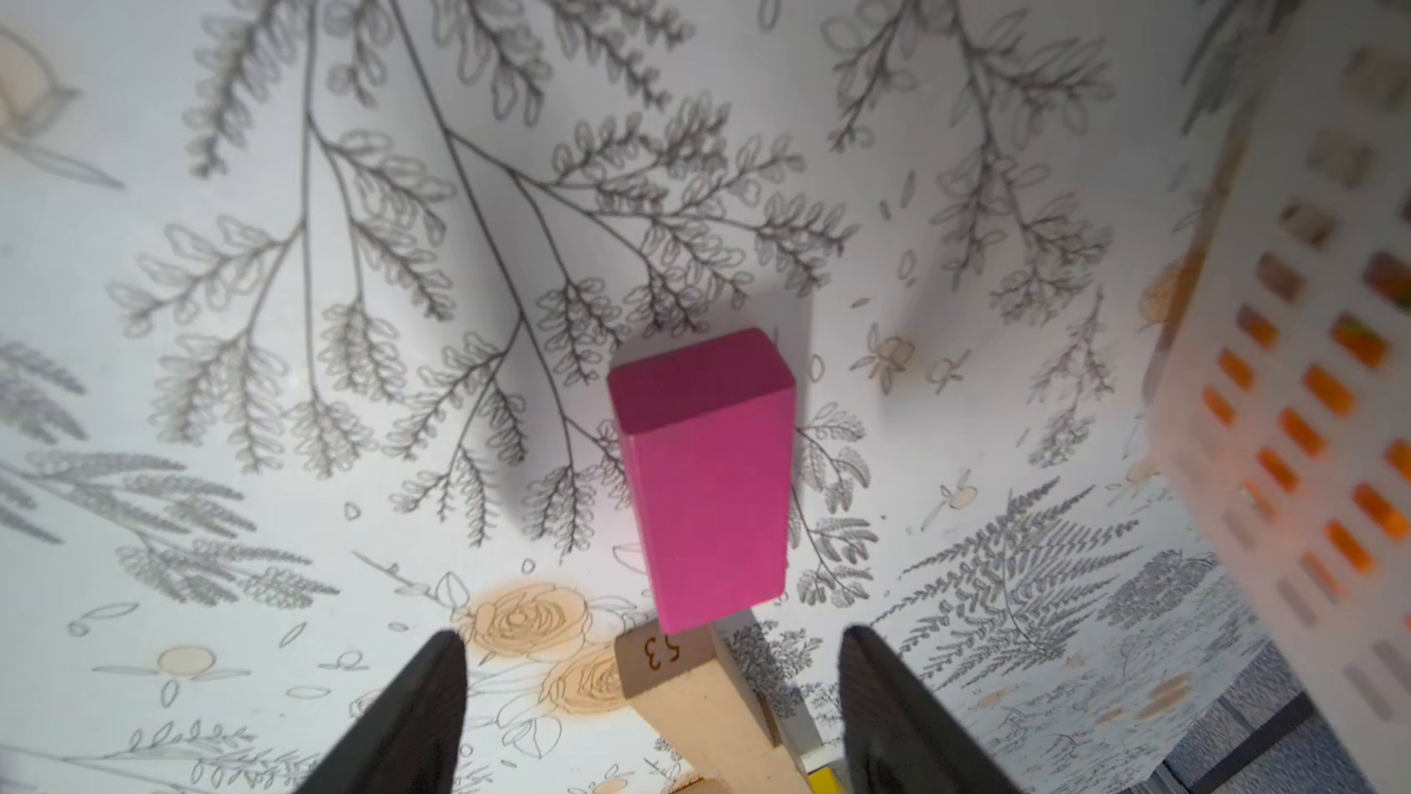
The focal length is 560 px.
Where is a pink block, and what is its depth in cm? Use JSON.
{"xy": [706, 401], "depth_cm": 8.7}
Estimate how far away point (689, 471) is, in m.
0.092
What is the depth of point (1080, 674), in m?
0.277
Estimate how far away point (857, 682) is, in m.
0.087
